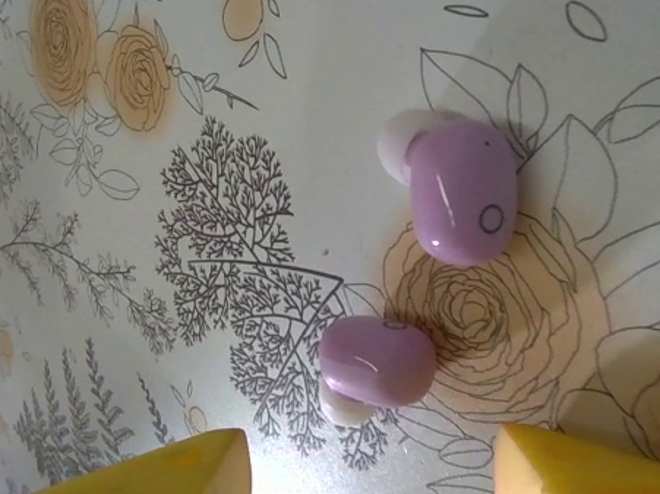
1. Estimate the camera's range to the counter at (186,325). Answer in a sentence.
Along the camera's viewing axis, the counter at (186,325) is 6.0in out.
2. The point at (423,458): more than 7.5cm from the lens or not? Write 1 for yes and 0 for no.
1
